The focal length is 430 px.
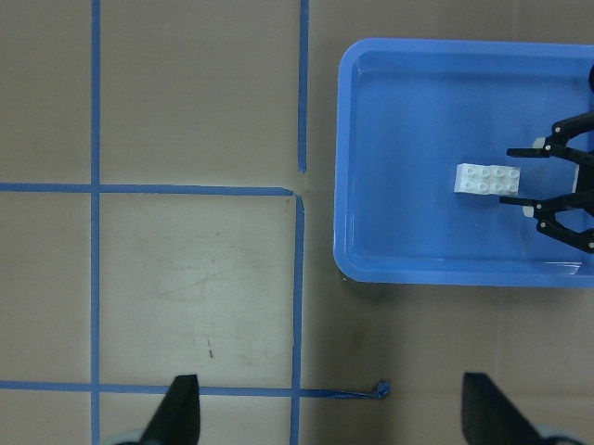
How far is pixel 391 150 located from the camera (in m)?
0.501

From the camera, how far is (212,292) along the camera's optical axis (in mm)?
511

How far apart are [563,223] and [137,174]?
50.3cm

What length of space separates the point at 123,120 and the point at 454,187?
39.3cm

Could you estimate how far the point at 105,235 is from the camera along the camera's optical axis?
50.9cm

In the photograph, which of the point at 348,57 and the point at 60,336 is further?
the point at 60,336

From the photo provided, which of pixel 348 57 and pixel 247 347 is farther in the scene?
pixel 247 347

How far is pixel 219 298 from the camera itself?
0.512 m

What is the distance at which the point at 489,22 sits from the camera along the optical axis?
0.494 m

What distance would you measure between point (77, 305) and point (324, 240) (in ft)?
0.999

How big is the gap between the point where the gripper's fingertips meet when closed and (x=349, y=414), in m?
0.399

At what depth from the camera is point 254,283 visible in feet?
1.675

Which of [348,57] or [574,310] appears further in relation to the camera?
[574,310]

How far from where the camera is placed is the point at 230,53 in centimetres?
49.8

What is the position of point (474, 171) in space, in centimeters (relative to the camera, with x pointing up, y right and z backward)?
(5.9, 19.5, -47.9)

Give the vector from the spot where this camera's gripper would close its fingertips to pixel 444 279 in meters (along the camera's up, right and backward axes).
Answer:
(-0.004, 0.148, -0.319)

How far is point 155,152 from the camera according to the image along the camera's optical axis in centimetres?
50.4

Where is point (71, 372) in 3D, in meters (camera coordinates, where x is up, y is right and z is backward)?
(-0.178, -0.274, -0.517)

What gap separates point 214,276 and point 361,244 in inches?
6.99

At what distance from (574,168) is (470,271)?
0.176m

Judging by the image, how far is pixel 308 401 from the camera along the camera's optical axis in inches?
20.35

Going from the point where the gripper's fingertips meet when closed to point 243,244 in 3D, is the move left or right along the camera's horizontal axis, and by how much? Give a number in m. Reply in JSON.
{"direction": "left", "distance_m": 0.078}

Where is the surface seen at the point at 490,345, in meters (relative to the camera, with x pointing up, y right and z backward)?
(-0.144, 0.227, -0.512)

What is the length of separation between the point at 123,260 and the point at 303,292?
0.216 m

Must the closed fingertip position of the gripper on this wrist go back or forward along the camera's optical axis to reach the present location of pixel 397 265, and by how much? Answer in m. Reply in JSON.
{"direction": "forward", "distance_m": 0.334}
